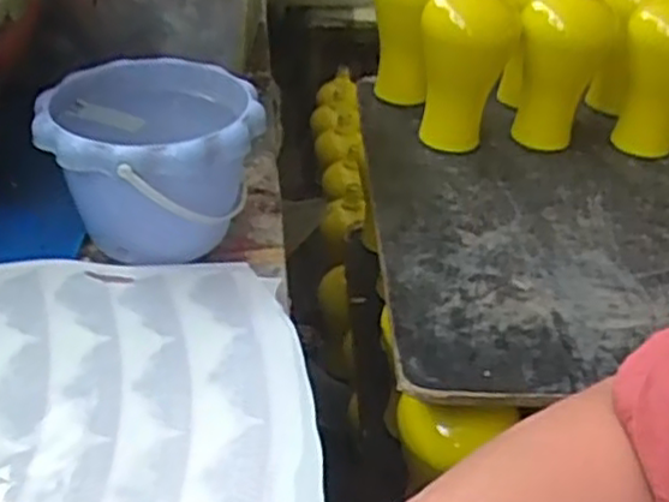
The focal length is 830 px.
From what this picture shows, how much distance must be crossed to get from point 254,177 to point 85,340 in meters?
0.254

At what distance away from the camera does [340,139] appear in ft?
5.972

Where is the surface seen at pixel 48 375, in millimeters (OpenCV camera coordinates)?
(-178, 77, 514)

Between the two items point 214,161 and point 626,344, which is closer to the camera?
point 214,161

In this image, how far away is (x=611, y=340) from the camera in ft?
2.340

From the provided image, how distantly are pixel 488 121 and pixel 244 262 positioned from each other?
645 millimetres

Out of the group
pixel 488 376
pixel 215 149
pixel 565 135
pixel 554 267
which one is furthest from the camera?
pixel 565 135

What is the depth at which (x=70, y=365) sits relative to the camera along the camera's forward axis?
1.716 feet

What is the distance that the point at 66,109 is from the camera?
61.8cm

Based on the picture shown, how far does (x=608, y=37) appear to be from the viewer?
103.5 centimetres

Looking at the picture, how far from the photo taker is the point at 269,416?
50.7 cm

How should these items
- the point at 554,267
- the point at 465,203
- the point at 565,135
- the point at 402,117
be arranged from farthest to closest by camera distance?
the point at 565,135, the point at 402,117, the point at 465,203, the point at 554,267

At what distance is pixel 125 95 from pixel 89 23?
0.178 metres

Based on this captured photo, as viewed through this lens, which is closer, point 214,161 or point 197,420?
point 197,420

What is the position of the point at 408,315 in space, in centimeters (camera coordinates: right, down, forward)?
(6.5, 5.6, 72.5)

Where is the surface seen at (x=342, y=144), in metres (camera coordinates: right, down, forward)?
(0.018, -0.232, 1.816)

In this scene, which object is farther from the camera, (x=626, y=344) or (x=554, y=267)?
(x=554, y=267)

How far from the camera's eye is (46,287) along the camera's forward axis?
0.564 meters

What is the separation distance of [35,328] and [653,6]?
31.47 inches

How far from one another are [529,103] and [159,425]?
0.792 meters

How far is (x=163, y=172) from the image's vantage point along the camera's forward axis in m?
0.543

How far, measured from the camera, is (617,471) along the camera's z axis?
0.325 metres

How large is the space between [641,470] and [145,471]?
26.9cm
